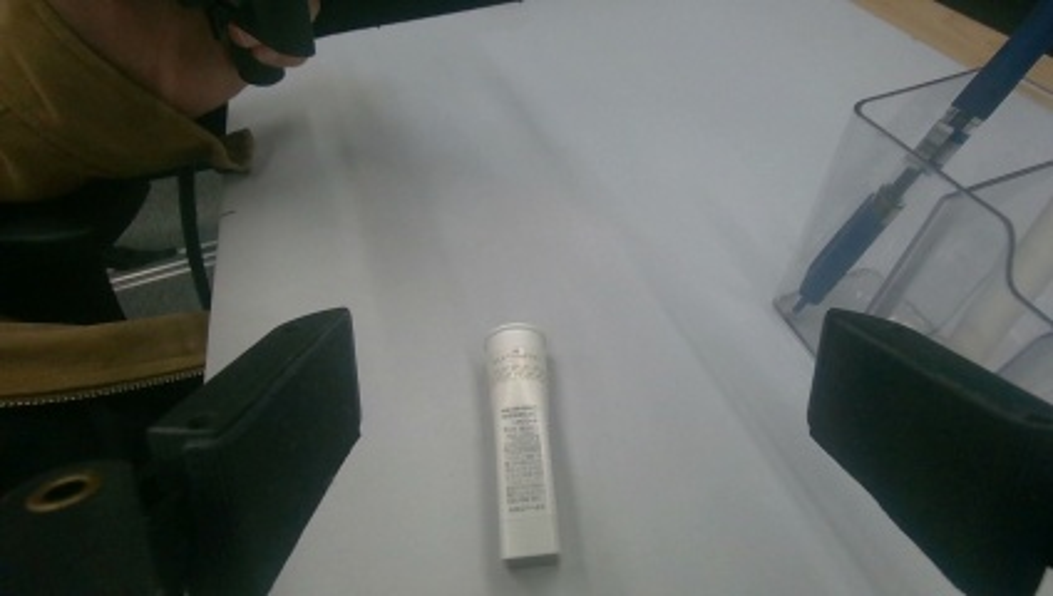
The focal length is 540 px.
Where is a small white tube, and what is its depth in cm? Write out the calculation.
Position in the image: (517, 361)
Edges: (513, 324), (531, 564)
Apparent size = √((531 - 513)² + (564 - 324)²) = 241 px
True size ≈ 8.9 cm
Depth = focal length · true size / apparent size = 540 · 8.9 / 241 = 19.9 cm
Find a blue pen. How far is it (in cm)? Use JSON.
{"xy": [1029, 43], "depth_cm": 17.0}
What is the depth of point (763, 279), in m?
0.263
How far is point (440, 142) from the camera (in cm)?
35.4
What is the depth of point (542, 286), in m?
0.268
